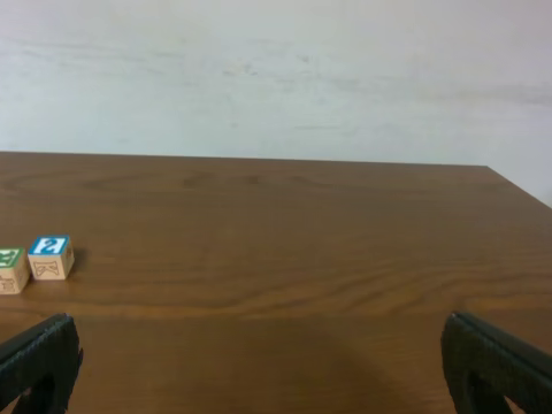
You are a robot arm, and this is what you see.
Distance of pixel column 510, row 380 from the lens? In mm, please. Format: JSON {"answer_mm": 71}
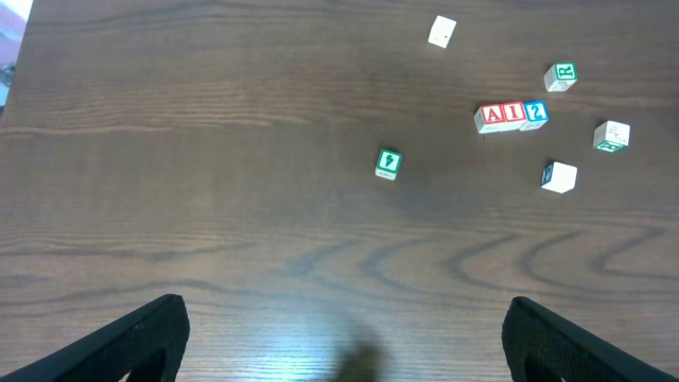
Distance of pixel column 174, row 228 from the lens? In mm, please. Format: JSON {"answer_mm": 496}
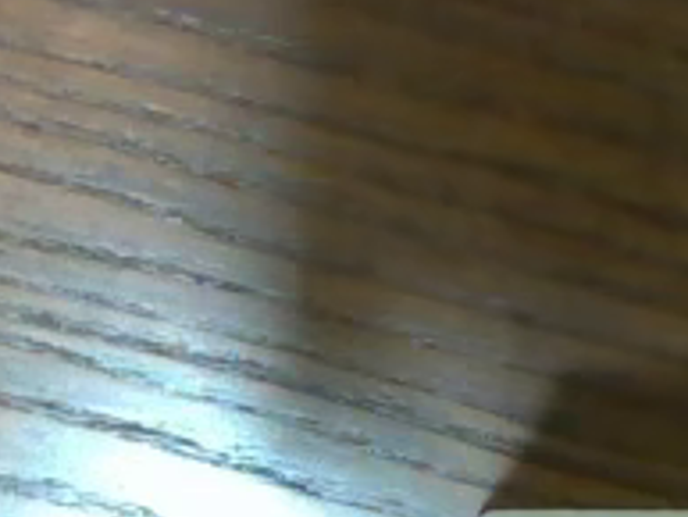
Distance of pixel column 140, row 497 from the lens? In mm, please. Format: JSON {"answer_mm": 143}
